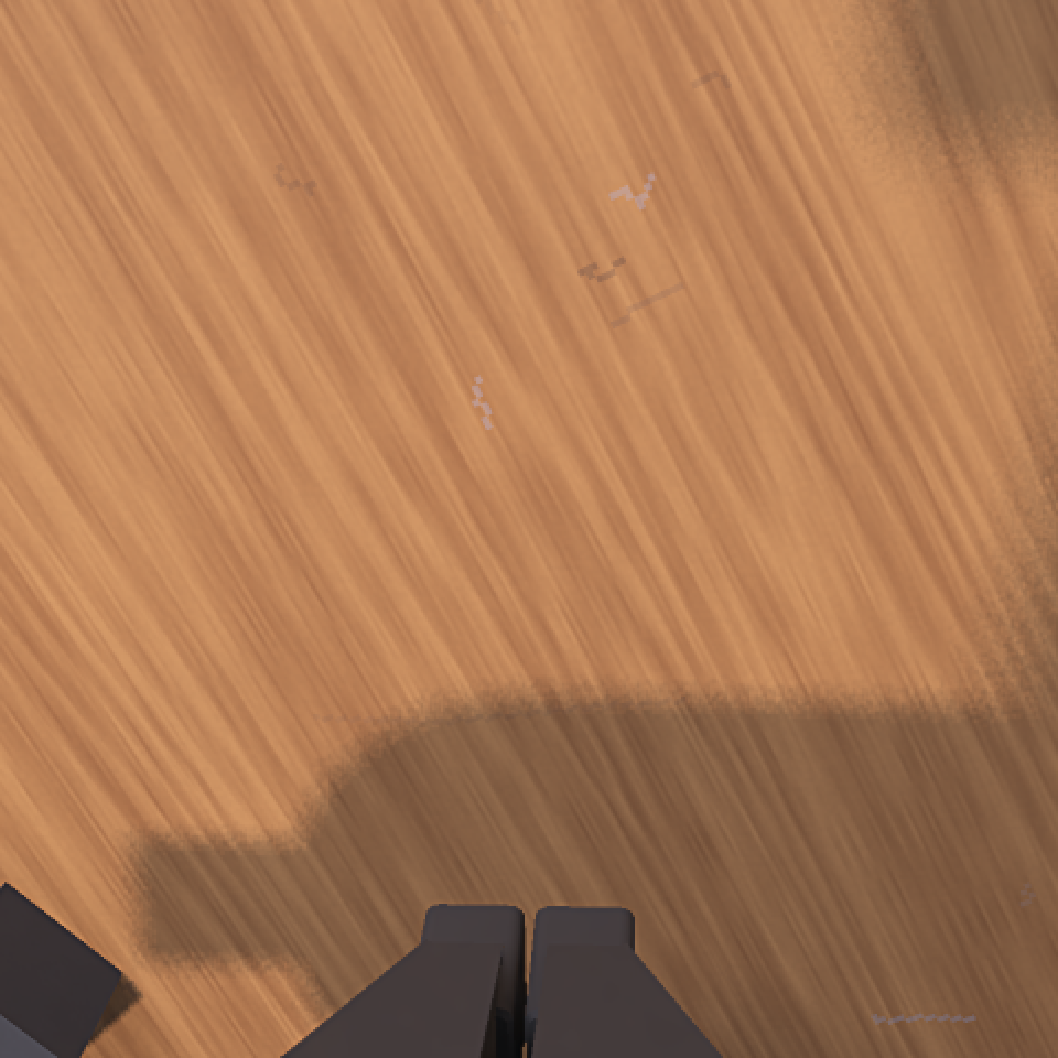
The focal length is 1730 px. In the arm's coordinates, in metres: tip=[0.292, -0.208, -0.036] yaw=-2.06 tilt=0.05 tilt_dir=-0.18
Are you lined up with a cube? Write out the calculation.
Cube: at (1, 990)
Going straight down, the gripper lands at: (555, 789)
Gap right in the picture: about -0.059 m
Gap up in the picture: about -0.018 m
Picture right, in the arm's axes = (cos(yaw), sin(yaw)) = (cos(-2.06), sin(-2.06)) = (-0.470, -0.883)
Picture up, in the arm's axes = (-sin(yaw), cos(yaw)) = (0.883, -0.470)
Move = gap right * picture right + gap up * picture up = -0.059 * (-0.470, -0.883) + (-0.018) * (0.883, -0.470) = (0.012, 0.061) m
Target = tip + move = (0.292, -0.208) + (0.012, 0.061) = (0.304, -0.147) m
Distance to move = sqrt(0.012^2 + 0.061^2) = 0.062 m
Lined up (within 0.02 m)? 0.062 >= 0.02, so no
